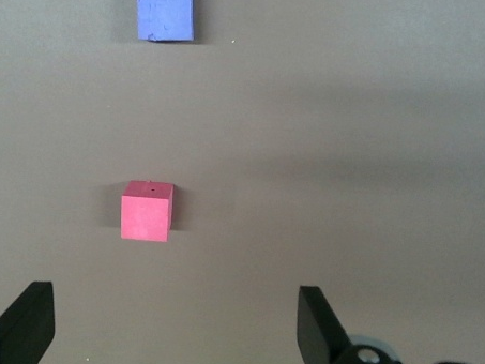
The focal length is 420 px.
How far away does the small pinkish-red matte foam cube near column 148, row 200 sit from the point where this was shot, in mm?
522mm
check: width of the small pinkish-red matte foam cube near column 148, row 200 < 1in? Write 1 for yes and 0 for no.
0
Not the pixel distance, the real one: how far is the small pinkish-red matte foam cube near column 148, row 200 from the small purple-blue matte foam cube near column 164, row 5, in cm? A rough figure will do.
23cm
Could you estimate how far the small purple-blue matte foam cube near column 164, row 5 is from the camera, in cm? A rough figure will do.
46cm
